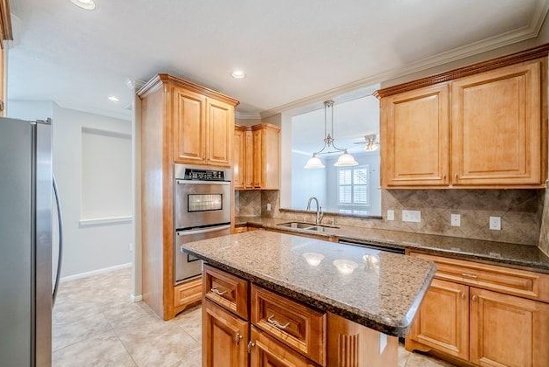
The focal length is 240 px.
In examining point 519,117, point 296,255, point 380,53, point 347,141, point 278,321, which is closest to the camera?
point 278,321

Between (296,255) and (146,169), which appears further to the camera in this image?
(146,169)

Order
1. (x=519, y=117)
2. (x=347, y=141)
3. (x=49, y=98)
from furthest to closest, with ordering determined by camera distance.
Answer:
(x=347, y=141) > (x=49, y=98) > (x=519, y=117)

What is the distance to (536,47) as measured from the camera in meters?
1.71

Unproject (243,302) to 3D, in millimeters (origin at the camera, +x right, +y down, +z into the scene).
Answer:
(-155, 588, 1168)

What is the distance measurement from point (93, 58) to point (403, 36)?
2954 mm

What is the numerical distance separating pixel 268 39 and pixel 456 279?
249cm

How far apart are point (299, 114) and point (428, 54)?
203 cm

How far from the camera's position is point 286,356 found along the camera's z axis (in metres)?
0.99

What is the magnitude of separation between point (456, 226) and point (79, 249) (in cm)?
504

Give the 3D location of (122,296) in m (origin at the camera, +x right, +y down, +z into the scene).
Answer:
(-1.97, 1.47, 3.08)

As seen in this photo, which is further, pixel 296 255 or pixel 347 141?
pixel 347 141

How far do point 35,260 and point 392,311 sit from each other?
1.46m

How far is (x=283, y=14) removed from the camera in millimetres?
1796

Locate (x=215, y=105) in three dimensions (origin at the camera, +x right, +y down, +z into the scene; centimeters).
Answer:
(-72, -95, 288)

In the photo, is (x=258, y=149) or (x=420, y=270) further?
(x=258, y=149)

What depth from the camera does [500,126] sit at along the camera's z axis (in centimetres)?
187

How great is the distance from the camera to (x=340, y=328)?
33.6 inches

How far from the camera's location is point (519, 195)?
2.01 meters

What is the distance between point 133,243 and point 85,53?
6.75 feet

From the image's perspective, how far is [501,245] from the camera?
194cm

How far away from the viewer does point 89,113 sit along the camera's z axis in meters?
3.81

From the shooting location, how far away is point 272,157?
12.7 ft
